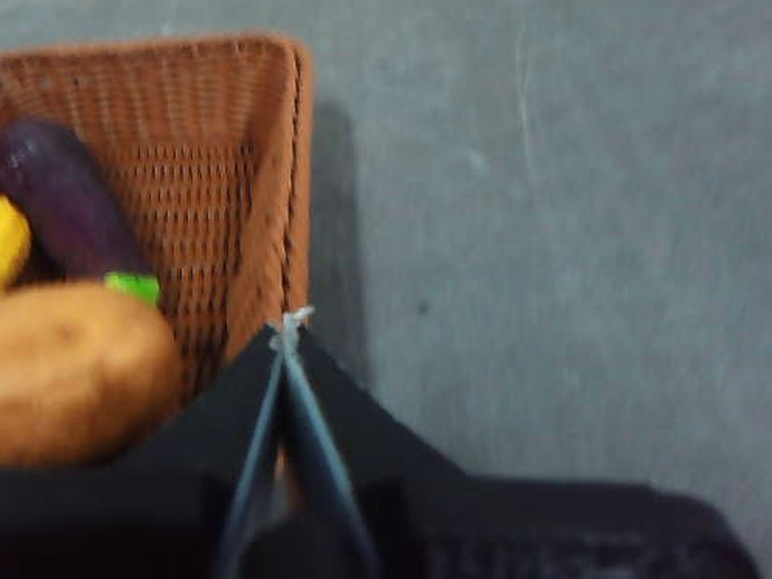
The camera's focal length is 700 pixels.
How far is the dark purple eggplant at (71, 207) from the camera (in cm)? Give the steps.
True span ≈ 3.9 cm
Edge pixels: (32, 235), (108, 183)
Span in pixels = √((108 − 32)² + (235 − 183)²) = 92 px
Distance from the camera = focal length × true span / span in pixels = 700 × 3.9 / 92 = 29.7 cm
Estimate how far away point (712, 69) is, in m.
0.439
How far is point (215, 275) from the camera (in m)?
0.314
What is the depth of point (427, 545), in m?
0.053
